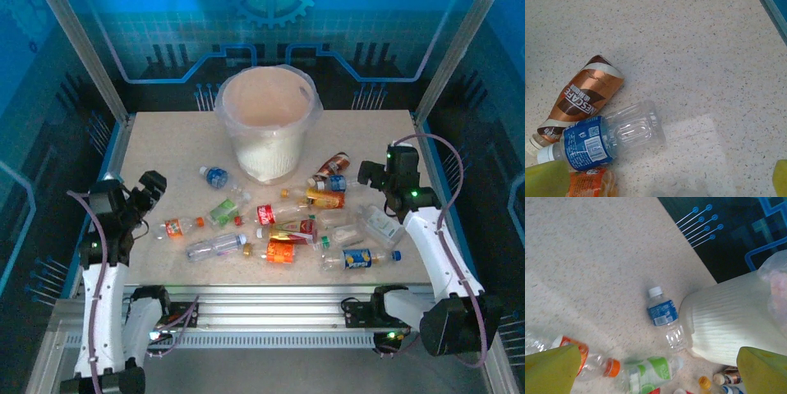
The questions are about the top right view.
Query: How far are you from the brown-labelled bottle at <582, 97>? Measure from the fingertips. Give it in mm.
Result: Close to 220 mm.
